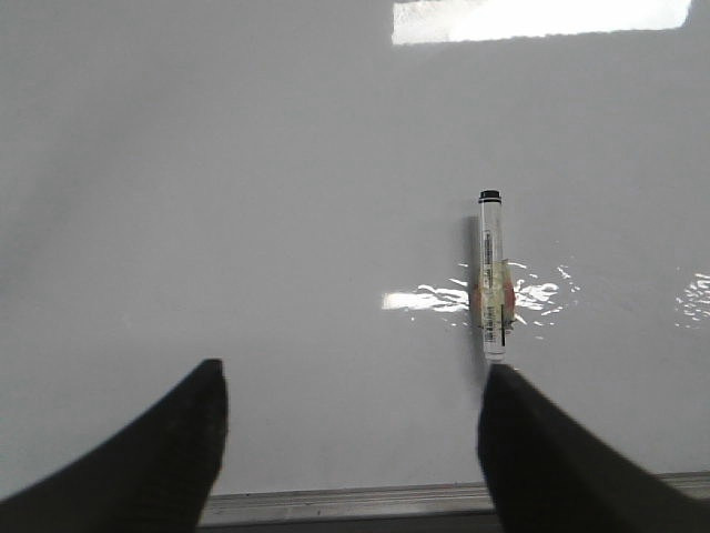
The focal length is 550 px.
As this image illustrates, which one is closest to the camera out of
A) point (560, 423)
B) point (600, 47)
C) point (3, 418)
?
point (560, 423)

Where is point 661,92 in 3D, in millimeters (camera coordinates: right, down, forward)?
(232, -115, 419)

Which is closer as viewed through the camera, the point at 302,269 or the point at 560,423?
the point at 560,423

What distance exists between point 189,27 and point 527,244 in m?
0.30

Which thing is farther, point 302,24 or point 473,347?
point 302,24

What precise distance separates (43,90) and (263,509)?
1.125 feet

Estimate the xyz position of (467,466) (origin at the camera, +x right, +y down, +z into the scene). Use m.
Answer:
(0.077, 0.153, 0.379)

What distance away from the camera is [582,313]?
1.296 ft

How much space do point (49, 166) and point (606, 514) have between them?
1.423ft

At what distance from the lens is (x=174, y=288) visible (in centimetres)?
39.3

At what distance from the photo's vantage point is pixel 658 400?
387mm

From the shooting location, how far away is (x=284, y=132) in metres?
0.41

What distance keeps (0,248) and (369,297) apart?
0.27 m

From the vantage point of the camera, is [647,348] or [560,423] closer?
[560,423]

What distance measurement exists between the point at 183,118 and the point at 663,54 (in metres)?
0.37

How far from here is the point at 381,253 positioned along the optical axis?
399 mm

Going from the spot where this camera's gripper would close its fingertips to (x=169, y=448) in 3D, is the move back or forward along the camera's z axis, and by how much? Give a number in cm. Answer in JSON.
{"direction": "back", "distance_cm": 3.4}

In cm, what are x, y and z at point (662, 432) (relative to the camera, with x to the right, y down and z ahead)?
(21.4, 13.1, 38.4)

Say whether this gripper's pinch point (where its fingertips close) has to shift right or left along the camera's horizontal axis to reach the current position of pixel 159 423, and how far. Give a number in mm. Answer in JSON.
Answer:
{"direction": "left", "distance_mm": 30}

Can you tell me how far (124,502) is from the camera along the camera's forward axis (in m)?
0.07

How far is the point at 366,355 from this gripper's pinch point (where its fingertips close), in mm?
275

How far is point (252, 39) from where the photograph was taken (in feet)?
1.39

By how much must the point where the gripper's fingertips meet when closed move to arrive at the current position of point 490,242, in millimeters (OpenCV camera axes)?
(93, -34, 259)

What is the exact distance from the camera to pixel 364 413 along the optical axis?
38.2 centimetres

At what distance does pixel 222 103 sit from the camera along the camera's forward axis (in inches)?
16.34

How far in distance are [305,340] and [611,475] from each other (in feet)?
1.06

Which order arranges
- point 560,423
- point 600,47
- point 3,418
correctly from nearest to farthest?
point 560,423 < point 3,418 < point 600,47
